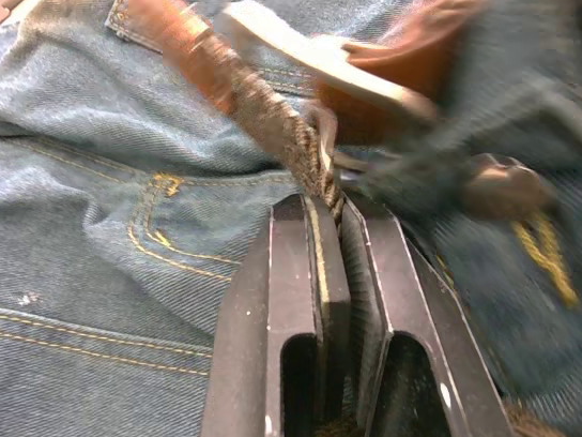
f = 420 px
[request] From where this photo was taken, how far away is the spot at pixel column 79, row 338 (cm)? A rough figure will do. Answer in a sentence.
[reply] From the look of it, the spot at pixel column 79, row 338 is 14 centimetres from the camera.
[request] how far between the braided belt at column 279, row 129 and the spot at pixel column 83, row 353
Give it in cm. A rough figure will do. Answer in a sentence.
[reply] A string stretched from the braided belt at column 279, row 129 to the spot at pixel column 83, row 353 would measure 10 centimetres.
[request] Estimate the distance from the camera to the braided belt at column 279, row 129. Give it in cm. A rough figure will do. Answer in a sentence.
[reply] Measured from the camera, the braided belt at column 279, row 129 is 8 centimetres away.
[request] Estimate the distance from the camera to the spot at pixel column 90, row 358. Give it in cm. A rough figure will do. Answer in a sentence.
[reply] The estimated depth of the spot at pixel column 90, row 358 from the camera is 14 centimetres.
